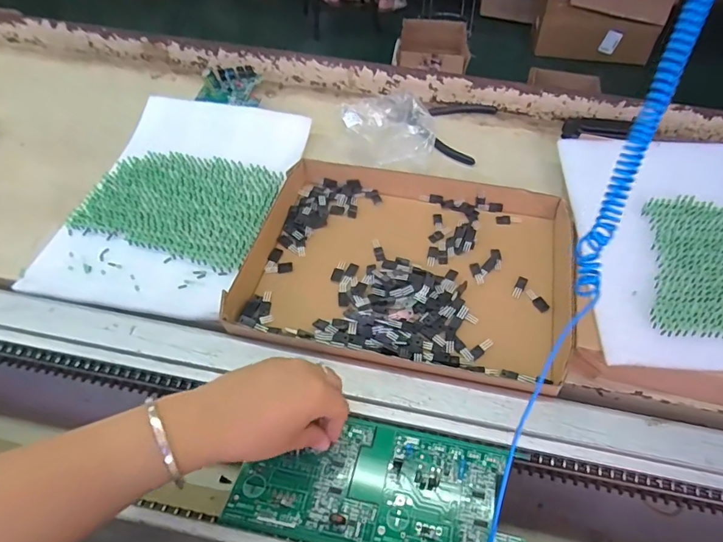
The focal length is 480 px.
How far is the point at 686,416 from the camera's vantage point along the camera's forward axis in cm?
41.4

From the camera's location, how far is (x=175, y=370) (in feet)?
1.466

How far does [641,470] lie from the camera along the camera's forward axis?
1.197 feet

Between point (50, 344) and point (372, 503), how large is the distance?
32.5 cm

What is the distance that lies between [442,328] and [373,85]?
404 millimetres

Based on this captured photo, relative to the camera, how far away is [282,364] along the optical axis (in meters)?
0.349

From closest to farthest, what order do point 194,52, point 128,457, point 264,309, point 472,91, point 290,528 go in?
point 128,457 → point 290,528 → point 264,309 → point 472,91 → point 194,52

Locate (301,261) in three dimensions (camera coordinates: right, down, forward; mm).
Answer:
(-62, -10, 521)

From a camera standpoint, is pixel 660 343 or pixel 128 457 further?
pixel 660 343

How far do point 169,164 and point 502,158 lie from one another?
0.414 meters

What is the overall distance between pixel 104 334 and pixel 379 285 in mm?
255

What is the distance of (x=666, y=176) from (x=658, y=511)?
0.351 m

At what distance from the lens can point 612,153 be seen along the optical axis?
20.66 inches

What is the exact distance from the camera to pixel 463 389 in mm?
407

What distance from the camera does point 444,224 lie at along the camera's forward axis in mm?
537

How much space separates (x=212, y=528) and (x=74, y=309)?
0.832 feet

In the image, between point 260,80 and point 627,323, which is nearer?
point 627,323

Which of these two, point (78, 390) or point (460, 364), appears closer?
point (460, 364)

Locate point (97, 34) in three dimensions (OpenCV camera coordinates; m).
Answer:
(-0.396, -0.359, 0.770)

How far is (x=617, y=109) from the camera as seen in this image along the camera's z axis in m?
0.620

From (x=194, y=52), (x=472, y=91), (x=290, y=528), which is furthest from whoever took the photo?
(x=194, y=52)

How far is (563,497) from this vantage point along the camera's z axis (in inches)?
18.21

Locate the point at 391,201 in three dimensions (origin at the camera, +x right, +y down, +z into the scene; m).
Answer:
(0.037, -0.082, 0.564)
